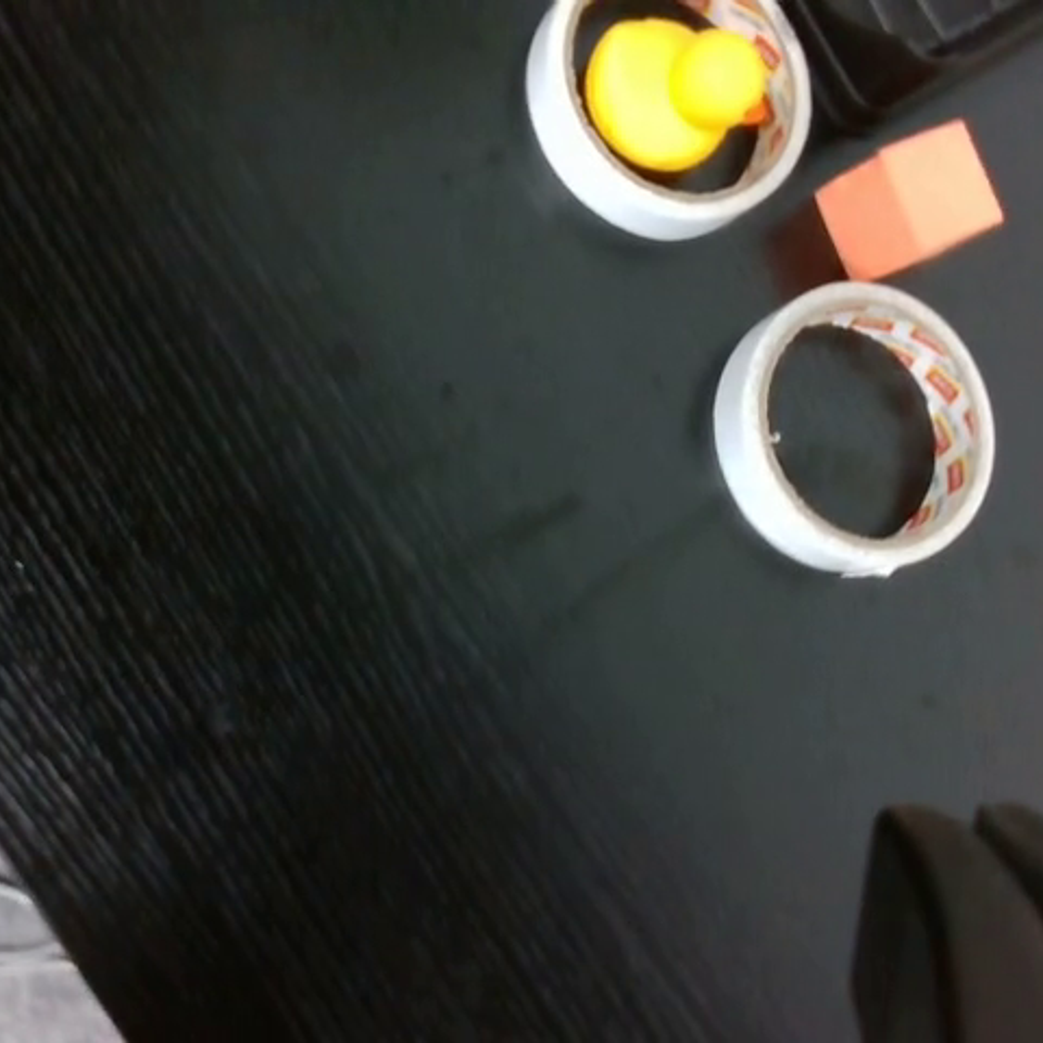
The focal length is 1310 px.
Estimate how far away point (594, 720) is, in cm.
41.4
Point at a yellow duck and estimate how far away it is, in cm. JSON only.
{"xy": [668, 88], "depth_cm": 41.7}
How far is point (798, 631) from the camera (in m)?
0.441
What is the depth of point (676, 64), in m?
0.415
